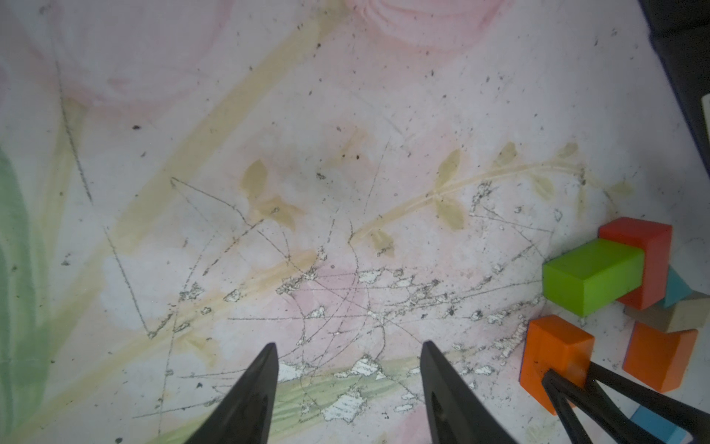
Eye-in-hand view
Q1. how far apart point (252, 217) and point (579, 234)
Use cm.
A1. Roughly 24.7 centimeters.

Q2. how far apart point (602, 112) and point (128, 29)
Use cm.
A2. Roughly 28.7 centimeters.

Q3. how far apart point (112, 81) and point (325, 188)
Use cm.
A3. Roughly 10.0 centimeters.

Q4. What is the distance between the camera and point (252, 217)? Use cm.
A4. About 13.0 centimeters from the camera.

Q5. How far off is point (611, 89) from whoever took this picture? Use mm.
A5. Looks like 179 millimeters.

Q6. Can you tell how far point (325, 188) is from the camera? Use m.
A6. 0.137 meters from the camera.

